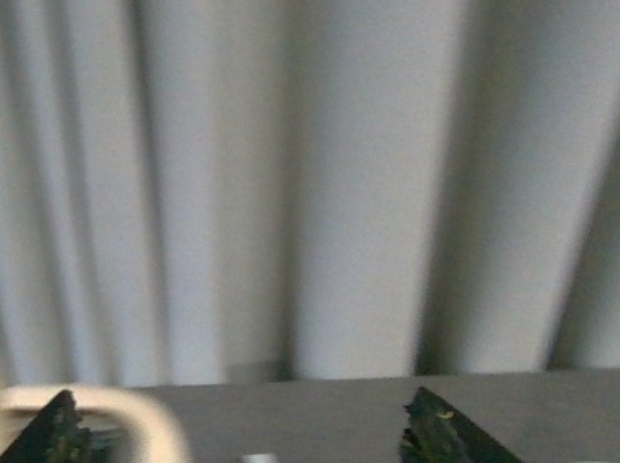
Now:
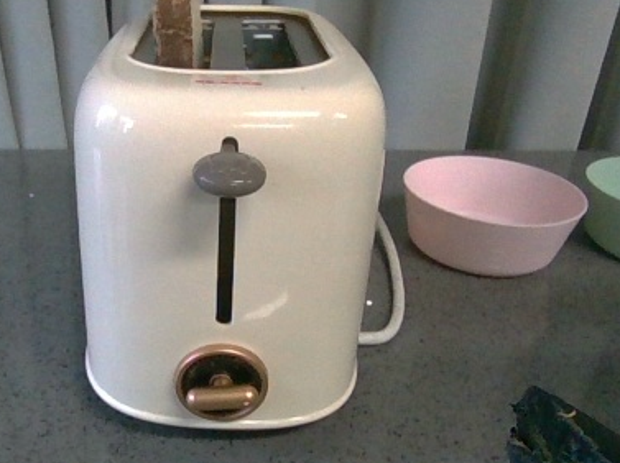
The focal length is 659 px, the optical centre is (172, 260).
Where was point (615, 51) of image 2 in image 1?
[576, 261]
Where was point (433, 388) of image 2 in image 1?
out of view
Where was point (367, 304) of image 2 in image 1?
out of view
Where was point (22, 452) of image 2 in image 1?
out of view
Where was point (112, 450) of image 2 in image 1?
out of view
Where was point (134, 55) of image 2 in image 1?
out of view
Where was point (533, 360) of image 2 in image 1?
out of view
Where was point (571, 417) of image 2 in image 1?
on the gripper
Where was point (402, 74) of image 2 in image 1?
[326, 301]
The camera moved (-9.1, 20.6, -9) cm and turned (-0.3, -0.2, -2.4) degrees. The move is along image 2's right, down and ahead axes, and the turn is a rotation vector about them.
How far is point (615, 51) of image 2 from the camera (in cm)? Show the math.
In image 1: (576, 261)
Lens distortion: too large to triangulate
Estimated depth ≈ 60.7 cm
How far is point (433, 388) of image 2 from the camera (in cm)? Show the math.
In image 1: out of view, so can't triangulate
Estimated depth ≈ 33.2 cm
